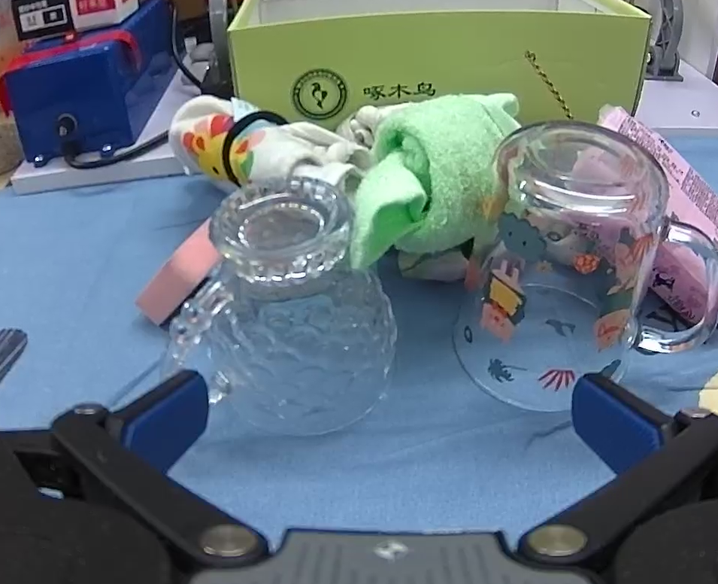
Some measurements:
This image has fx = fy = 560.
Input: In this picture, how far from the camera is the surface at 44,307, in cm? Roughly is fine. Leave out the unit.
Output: 29
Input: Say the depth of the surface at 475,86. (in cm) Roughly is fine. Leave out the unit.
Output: 34
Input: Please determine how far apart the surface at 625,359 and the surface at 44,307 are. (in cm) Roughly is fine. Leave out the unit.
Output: 31
